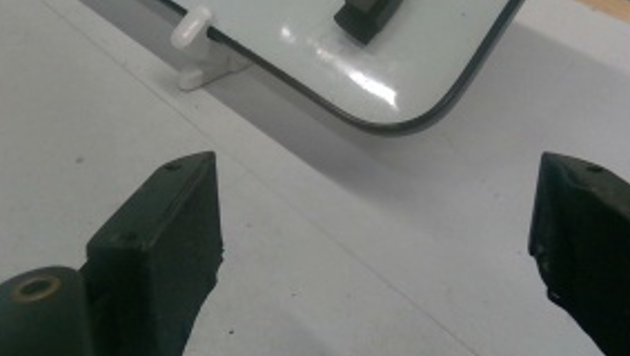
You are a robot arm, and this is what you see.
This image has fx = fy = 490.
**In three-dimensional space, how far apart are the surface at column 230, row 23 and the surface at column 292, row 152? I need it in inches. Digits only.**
2.6

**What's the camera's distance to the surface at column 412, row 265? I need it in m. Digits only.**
0.183

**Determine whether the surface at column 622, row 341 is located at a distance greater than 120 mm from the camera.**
No.

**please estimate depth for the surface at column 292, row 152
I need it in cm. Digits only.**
21.6

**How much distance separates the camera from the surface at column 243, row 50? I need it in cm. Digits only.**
21.2

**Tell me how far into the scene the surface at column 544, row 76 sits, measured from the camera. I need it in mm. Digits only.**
279

